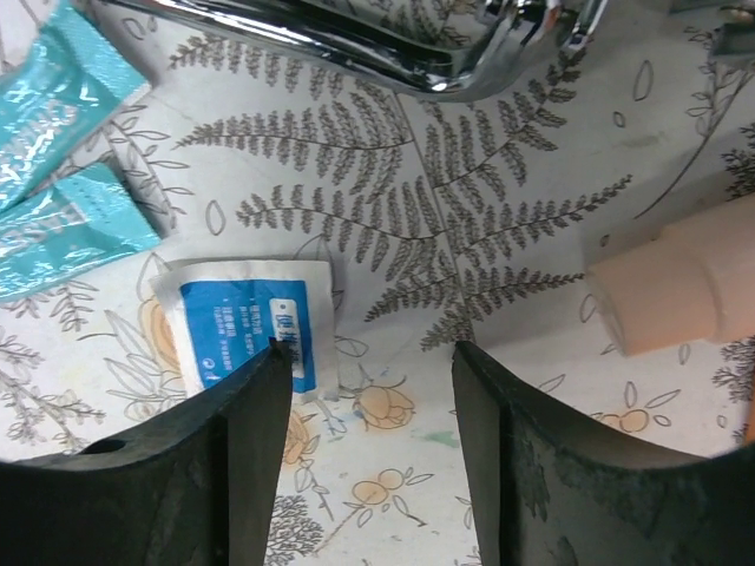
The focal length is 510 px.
In the camera's image, would moving the blue-and-white packet near (253, 324) straight to the right head it toward the beige tube near (730, 271)? yes
To centre the blue-and-white packet near (253, 324) in the photo, should the camera be panned left or right? left
